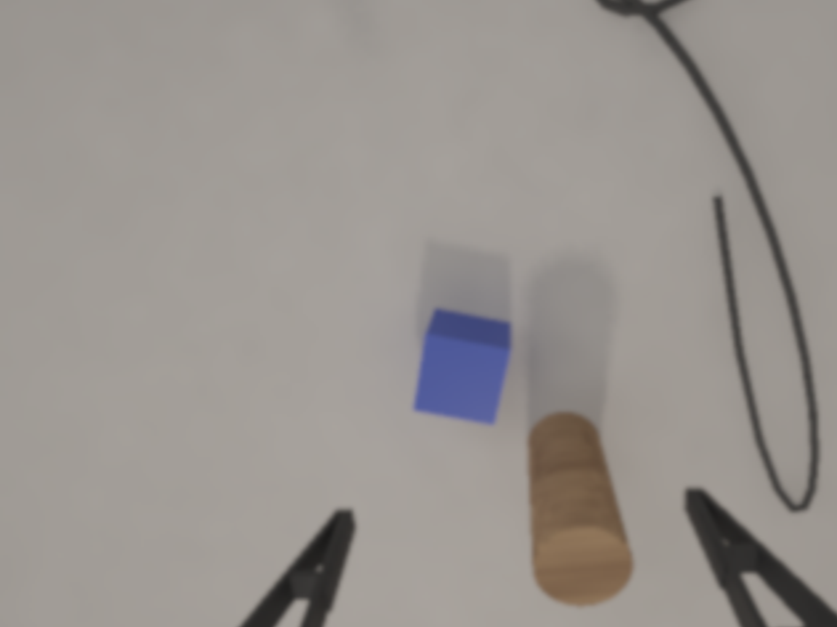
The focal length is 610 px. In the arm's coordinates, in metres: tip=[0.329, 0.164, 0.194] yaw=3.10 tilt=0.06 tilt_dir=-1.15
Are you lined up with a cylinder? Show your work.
Cylinder: at (575, 514)
Spot straight below the gripper: (516, 341)
Offset right in the picture ≈ 0.017 m
Offset up in the picture ≈ -0.035 m
Picture right, in the arm's axes = (cos(yaw), sin(yaw)) = (cos(3.10), sin(3.10)) = (-0.999, 0.042)
Picture up, in the arm's axes = (-sin(yaw), cos(yaw)) = (-0.042, -0.999)
Move = offset right · picture right + offset up · picture up = 0.017 · (-0.999, 0.042) + (-0.035) · (-0.042, -0.999) = (-0.016, 0.036) m
New position = tip + move = (0.329, 0.164) + (-0.016, 0.036) = (0.313, 0.200) m
Distance to move = √((-0.016)² + 0.036²) = 0.039 m
Lined up (within 0.02 m)? 0.039 ≥ 0.02, so no
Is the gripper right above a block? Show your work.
Block: at (463, 367)
Spot straight below the gripper: (516, 341)
Offset right in the picture ≈ -0.020 m
Offset up in the picture ≈ 0.002 m
Picture right, in the arm's axes = (cos(yaw), sin(yaw)) = (cos(3.10), sin(3.10)) = (-0.999, 0.042)
Picture up, in the arm's axes = (-sin(yaw), cos(yaw)) = (-0.042, -0.999)
Move = offset right · picture right + offset up · picture up = -0.020 · (-0.999, 0.042) + 0.002 · (-0.042, -0.999) = (0.020, -0.003) m
New position = tip + move = (0.329, 0.164) + (0.020, -0.003) = (0.349, 0.161) m
Distance to move = √(0.020² + (-0.003)²) = 0.02022 m
Lined up (within 0.02 m)? 0.02022 ≥ 0.02, so no
